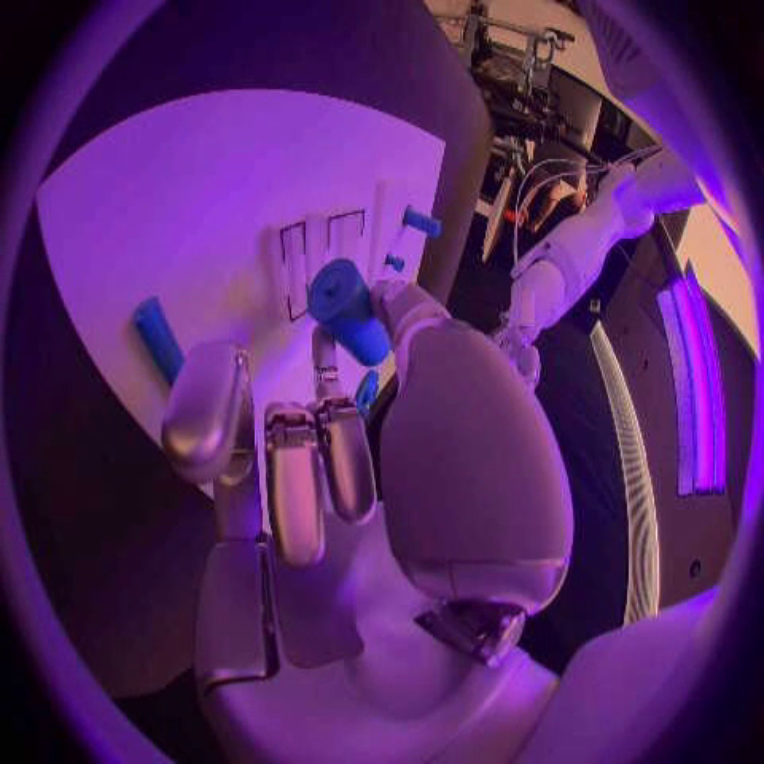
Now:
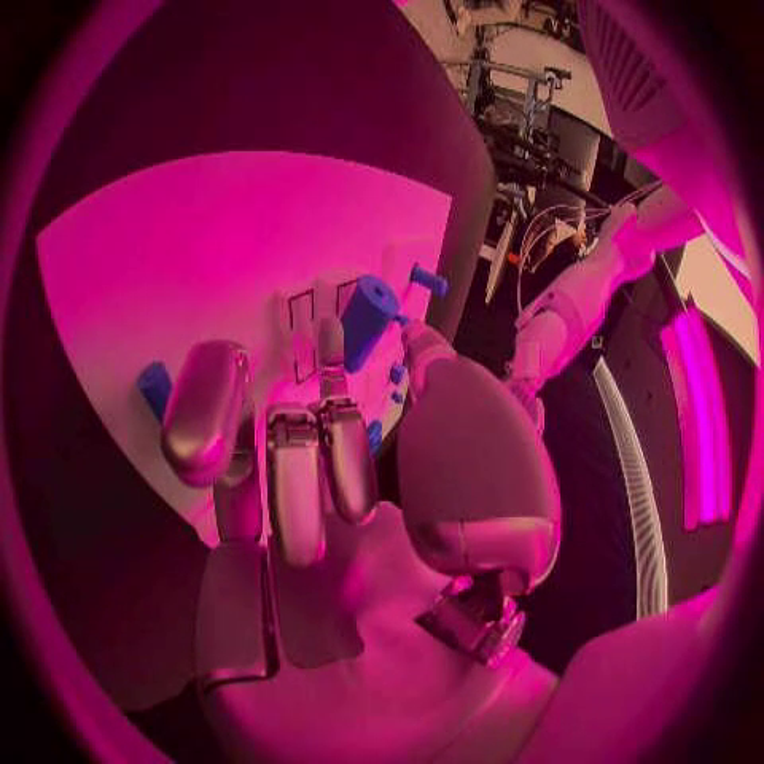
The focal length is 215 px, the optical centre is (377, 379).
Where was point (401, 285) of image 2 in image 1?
[394, 227]
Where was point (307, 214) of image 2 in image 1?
[298, 149]
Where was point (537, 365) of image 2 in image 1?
[532, 314]
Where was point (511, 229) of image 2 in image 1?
[509, 185]
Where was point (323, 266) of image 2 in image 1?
[315, 202]
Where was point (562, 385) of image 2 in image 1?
[558, 345]
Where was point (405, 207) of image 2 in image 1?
[397, 148]
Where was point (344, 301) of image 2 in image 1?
[335, 235]
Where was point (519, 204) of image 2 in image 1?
[517, 159]
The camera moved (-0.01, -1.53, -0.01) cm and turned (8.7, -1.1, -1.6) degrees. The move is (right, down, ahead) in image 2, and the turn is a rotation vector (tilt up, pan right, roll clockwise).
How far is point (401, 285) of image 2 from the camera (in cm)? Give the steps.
In image 1: (394, 227)
Lens distortion: too large to triangulate
Depth ≈ 23.9 cm
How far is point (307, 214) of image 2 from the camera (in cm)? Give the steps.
In image 1: (298, 149)
Lens distortion: too large to triangulate
Depth ≈ 11.3 cm
